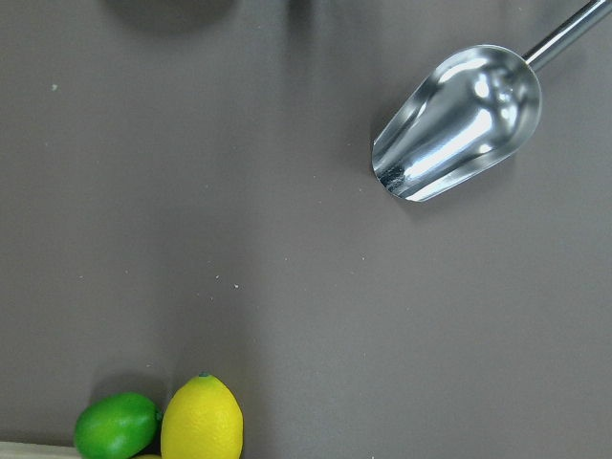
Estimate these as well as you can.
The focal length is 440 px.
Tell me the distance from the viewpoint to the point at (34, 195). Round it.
Roughly 16 in
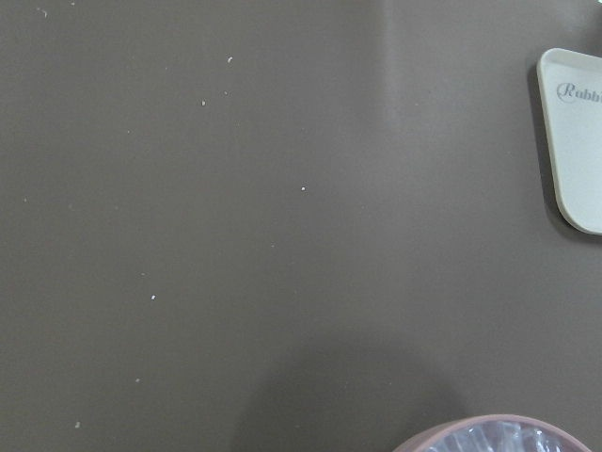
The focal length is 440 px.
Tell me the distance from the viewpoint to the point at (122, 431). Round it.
Roughly 12 in
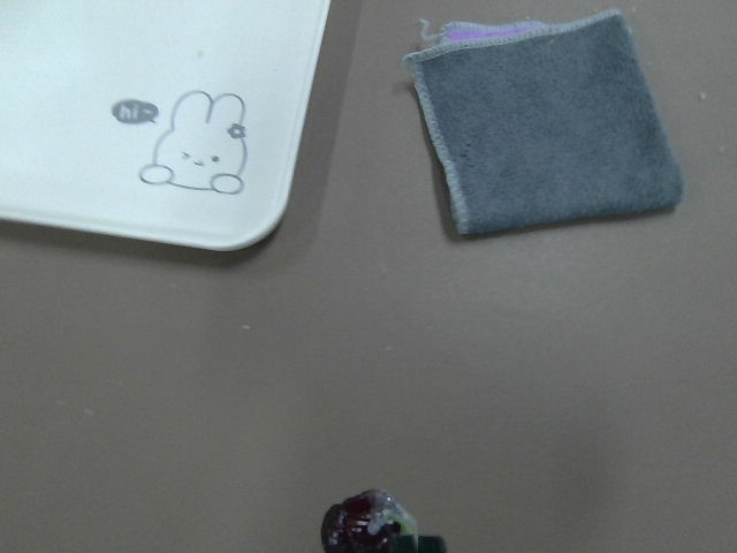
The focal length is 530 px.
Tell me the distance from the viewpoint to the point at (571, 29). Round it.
Roughly 12 in
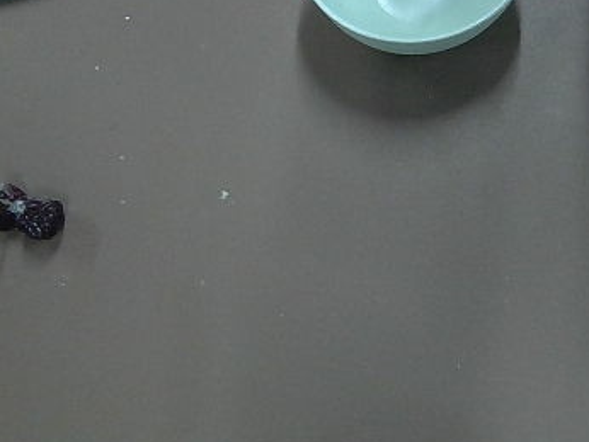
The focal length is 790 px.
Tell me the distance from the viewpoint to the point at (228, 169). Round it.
Roughly 19 in
